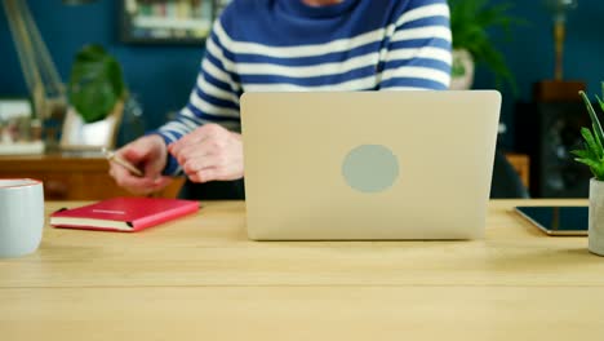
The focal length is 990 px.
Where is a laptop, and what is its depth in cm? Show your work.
Location: (369, 163)
Opposite edges: (245, 168), (493, 158)
Size in pixels = √((493 - 245)² + (168 - 158)²) = 248 px
Physical size ≈ 29.3 cm
Distance from the camera = focal length × physical size / size in pixels = 990 × 29.3 / 248 = 117.0 cm
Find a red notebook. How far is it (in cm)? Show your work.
Location: (123, 213)
Opposite edges: (50, 221), (198, 207)
Size in pixels = √((198 - 50)² + (221 - 207)²) = 149 px
Physical size ≈ 19.8 cm
Distance from the camera = focal length × physical size / size in pixels = 990 × 19.8 / 149 = 131.6 cm
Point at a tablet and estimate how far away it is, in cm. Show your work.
Location: (558, 218)
Opposite edges: (515, 209), (587, 224)
Size in pixels = √((587 - 515)² + (224 - 209)²) = 74 px
Physical size ≈ 9.7 cm
Distance from the camera = focal length × physical size / size in pixels = 990 × 9.7 / 74 = 129.8 cm
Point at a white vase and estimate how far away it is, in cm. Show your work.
Location: (462, 70)
Opposite edges: (461, 89), (463, 49)
Size in pixels = √((463 - 461)² + (89 - 49)²) = 40 px
Physical size ≈ 10.3 cm
Distance from the camera = focal length × physical size / size in pixels = 990 × 10.3 / 40 = 254.9 cm
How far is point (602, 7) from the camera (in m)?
2.787
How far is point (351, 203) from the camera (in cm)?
117.9
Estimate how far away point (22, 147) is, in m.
2.514
